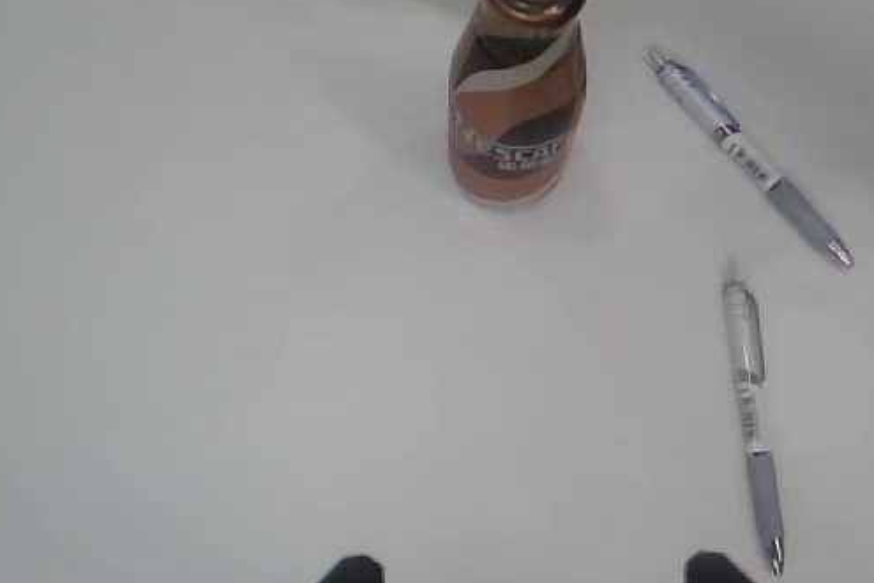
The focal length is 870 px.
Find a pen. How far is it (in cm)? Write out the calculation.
Location: (678, 80)
Opposite edges: (651, 49), (851, 266)
Size in the image = sqrt((851 - 651)^2 + (266 - 49)^2) = 295 px
Actual size: about 15.0 cm
Depth = focal length * actual size / size in the image = 870 * 15.0 / 295 = 44.2 cm
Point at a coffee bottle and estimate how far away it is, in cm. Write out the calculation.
Location: (518, 80)
Opposite edges: (449, 99), (583, 99)
Size in the image = 583 - 449 = 134 px
Actual size: about 5.5 cm
Depth = focal length * actual size / size in the image = 870 * 5.5 / 134 = 35.7 cm
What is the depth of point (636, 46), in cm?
45.2
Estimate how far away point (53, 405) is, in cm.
38.6
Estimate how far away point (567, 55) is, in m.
0.324
